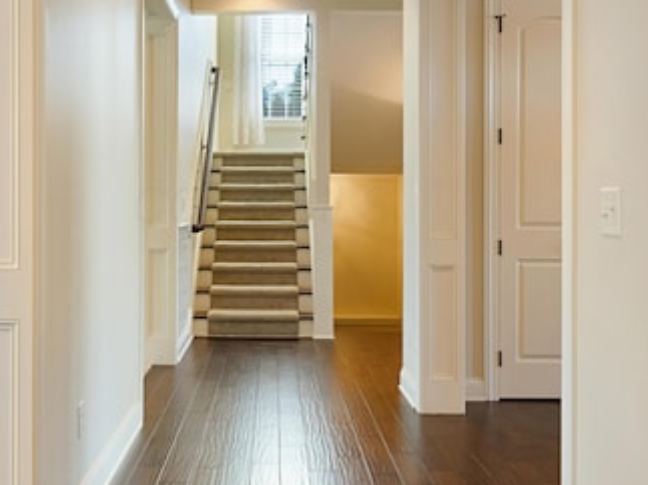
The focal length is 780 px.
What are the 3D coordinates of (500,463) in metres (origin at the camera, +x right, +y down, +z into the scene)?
(0.77, 0.98, 3.59)

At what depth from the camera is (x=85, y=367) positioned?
9.40 feet

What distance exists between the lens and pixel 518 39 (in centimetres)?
456

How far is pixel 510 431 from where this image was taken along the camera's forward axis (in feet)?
13.4

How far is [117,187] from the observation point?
3.46 meters

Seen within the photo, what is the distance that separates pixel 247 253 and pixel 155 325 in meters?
2.17

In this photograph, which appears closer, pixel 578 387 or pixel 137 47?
pixel 578 387

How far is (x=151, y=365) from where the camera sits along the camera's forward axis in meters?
5.41

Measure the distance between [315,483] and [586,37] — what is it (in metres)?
2.05

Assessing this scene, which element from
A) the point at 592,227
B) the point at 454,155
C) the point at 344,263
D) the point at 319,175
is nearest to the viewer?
the point at 592,227

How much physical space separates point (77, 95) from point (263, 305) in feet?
14.2

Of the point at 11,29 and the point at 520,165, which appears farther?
the point at 520,165

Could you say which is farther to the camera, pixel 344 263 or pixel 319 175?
pixel 344 263

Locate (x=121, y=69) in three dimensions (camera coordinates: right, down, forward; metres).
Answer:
(-0.93, -0.80, 3.48)

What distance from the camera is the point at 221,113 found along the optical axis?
395 inches

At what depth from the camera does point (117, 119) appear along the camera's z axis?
3.42 m

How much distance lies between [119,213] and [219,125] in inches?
264

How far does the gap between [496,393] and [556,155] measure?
56.6 inches

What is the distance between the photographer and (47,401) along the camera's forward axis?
234 centimetres

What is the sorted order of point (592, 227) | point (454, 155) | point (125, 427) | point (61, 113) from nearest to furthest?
point (592, 227) → point (61, 113) → point (125, 427) → point (454, 155)

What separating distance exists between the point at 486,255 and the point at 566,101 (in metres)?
2.58

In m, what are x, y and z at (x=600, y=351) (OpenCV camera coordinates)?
(0.66, 0.26, 1.94)

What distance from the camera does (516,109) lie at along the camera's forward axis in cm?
460
